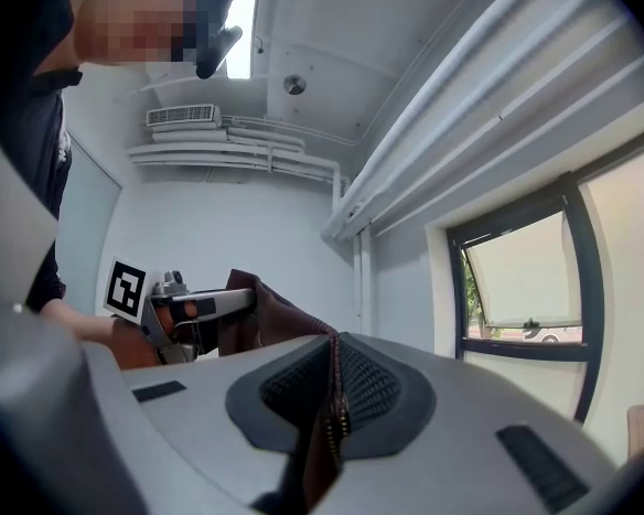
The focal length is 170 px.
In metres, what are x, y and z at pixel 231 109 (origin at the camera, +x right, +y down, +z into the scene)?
(-1.215, -1.887, 1.597)

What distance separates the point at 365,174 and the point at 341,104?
4.662 feet

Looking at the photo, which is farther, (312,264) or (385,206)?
(312,264)

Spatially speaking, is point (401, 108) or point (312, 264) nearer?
point (401, 108)

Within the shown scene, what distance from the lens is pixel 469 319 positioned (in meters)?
0.960

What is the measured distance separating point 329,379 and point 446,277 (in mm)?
1343

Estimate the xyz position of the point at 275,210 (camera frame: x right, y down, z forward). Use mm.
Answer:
(-595, -594, 2042)

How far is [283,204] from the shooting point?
82.13 inches

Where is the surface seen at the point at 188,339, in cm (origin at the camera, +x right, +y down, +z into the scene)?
(-18.6, 11.3, 18.8)

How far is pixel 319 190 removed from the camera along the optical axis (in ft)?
7.420

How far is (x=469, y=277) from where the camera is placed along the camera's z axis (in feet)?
3.501

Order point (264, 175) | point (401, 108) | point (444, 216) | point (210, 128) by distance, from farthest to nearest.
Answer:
point (264, 175)
point (210, 128)
point (401, 108)
point (444, 216)

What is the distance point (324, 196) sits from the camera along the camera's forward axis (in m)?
2.260

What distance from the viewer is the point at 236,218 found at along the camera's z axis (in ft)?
6.217

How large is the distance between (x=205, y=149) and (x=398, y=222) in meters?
2.211

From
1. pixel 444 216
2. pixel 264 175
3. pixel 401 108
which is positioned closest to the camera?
pixel 444 216

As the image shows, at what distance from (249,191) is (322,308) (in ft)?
5.678

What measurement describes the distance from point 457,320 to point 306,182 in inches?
91.76

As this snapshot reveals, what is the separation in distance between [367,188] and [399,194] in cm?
24.1

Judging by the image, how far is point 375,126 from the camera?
62.03 inches

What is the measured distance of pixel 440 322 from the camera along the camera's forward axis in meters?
0.973

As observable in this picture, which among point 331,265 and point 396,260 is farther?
point 331,265

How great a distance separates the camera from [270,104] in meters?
1.427
